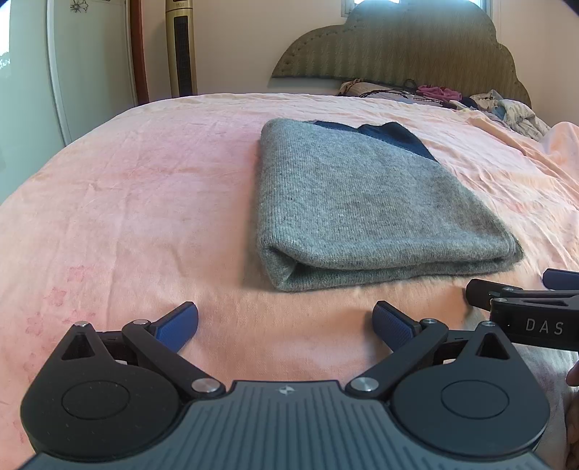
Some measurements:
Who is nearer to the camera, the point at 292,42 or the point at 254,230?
point at 254,230
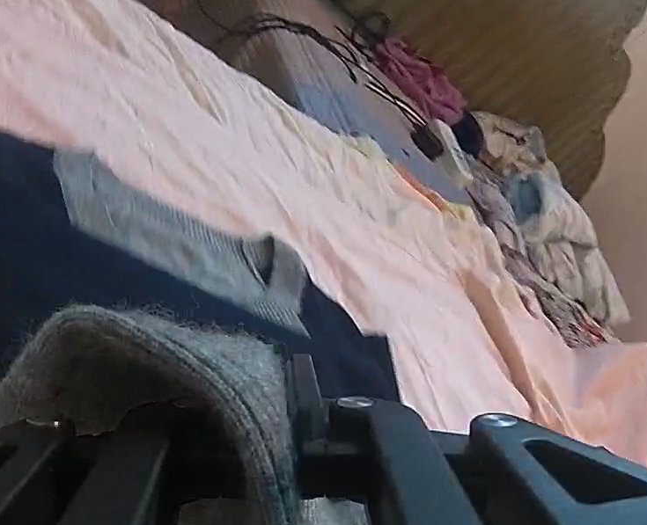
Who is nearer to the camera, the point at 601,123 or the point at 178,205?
point at 178,205
